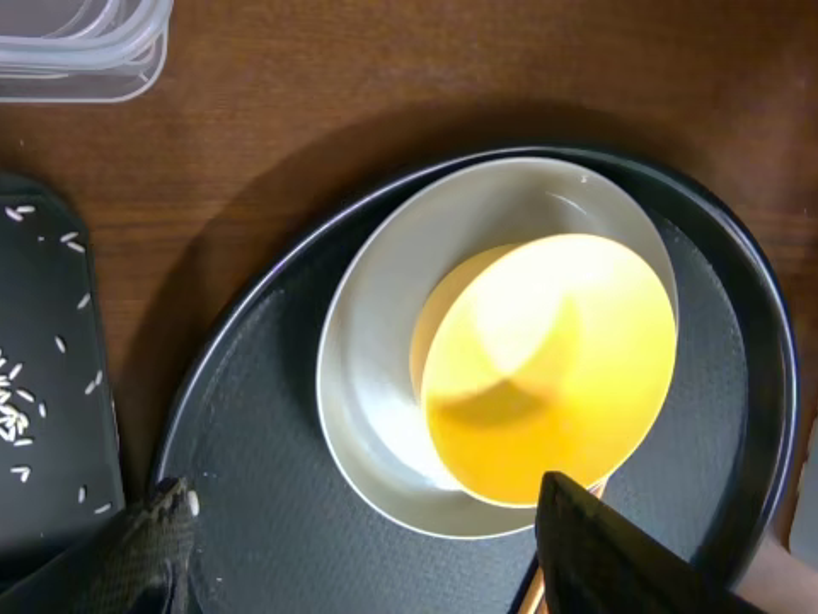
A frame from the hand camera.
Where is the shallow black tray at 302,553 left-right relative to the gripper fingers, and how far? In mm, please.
33 to the left

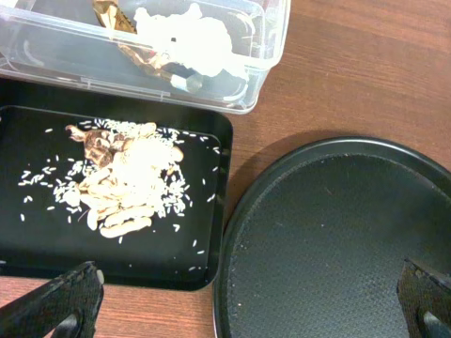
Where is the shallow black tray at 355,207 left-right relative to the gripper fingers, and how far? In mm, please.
126 to the right

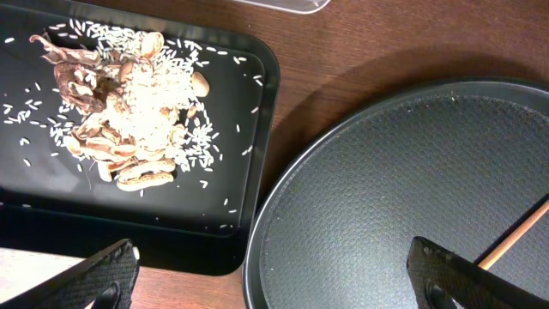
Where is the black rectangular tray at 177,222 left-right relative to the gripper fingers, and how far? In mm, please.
89 to the left

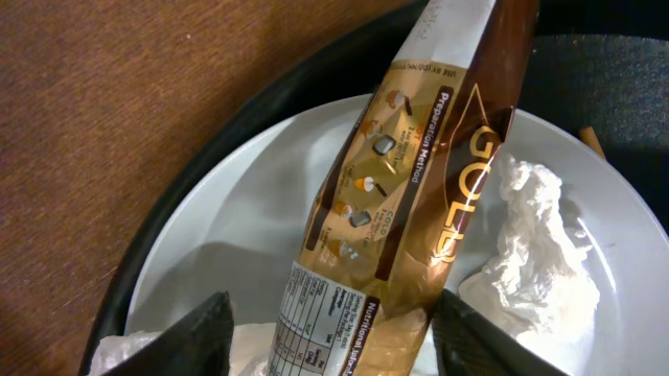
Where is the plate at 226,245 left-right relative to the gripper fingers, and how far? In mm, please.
39 to the left

